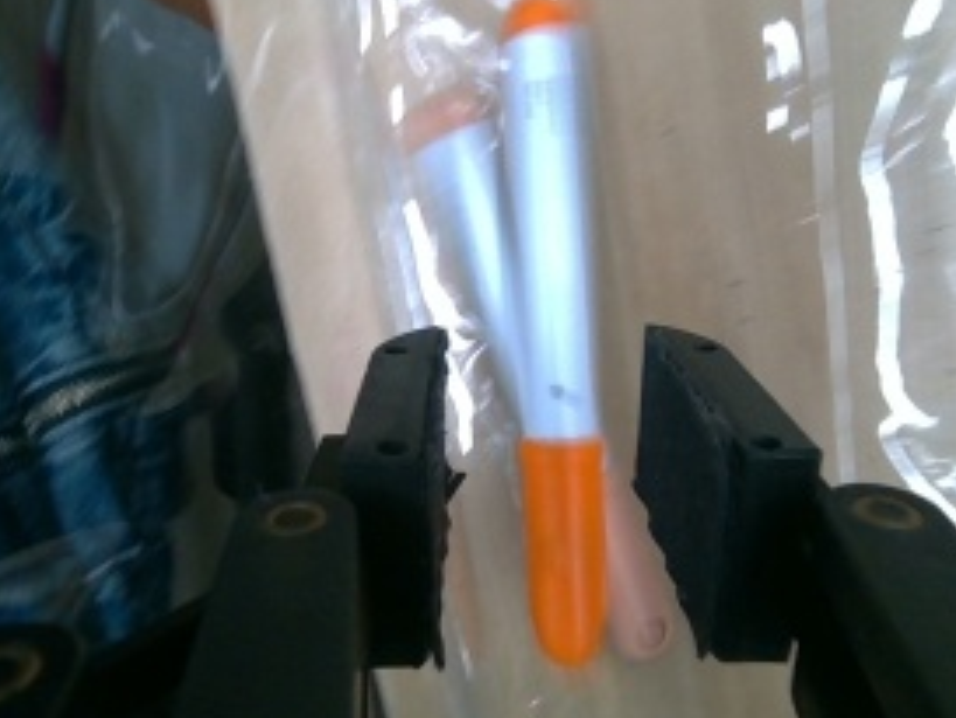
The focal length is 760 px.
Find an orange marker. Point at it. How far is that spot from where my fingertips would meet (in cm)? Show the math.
Where the fingertips would meet: at (538, 380), depth ~ 11.2 cm
Orange marker: at (544, 47), depth ~ 16.1 cm
Forward = object depth - fingertip depth = 16.1 - 11.2 = 4.9 cm
Right of the fingertips ~ 0.5 cm
Down from the fingertips ~ -6.8 cm
Total distance = sqrt(forward**2 + right**2 + down**2) = sqrt(4.9**2 + 0.5**2 + (-6.8)**2) = 8.4 cm
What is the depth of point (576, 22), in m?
0.165
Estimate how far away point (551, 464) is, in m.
0.168
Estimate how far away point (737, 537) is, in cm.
7.4
